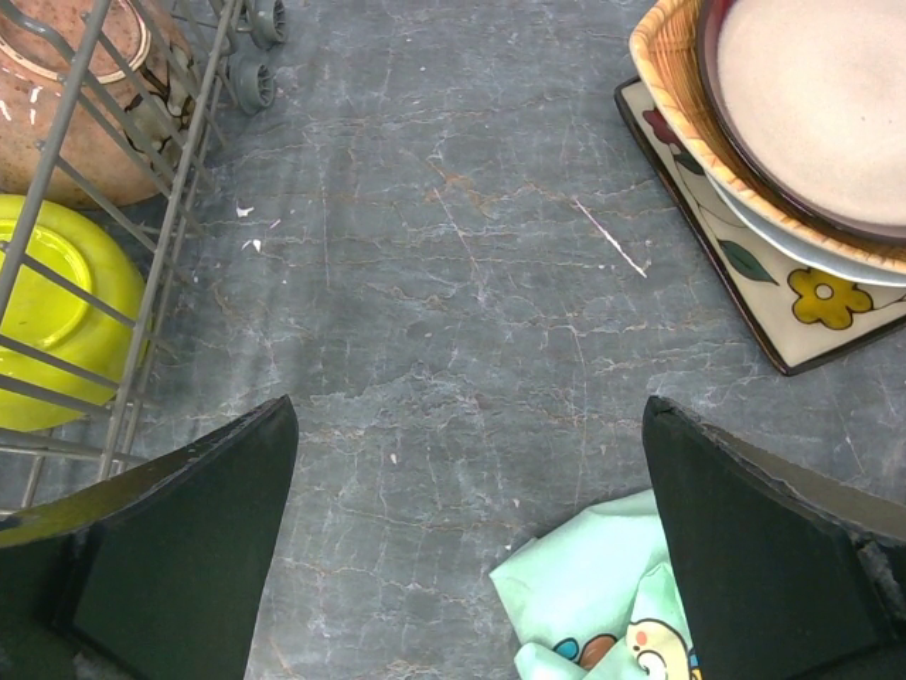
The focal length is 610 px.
Along the line the hand is pointing, how far ahead of the fingertips does the square flowered plate at 799,306 lie? Tell me briefly.
=> Around 16.2cm forward.
What's the sideways correction so the jaws line up with the square flowered plate at 799,306? Tell me briefly.
=> 19.3cm to the right or so.
Hey, is the red-rimmed plate at 876,106 within 20cm of your fingertips right now? (Y/N)
=> N
Compared with the jaws, is the woven tan plate at 673,64 on the left or the right? Tell me briefly.
=> Easy: right.
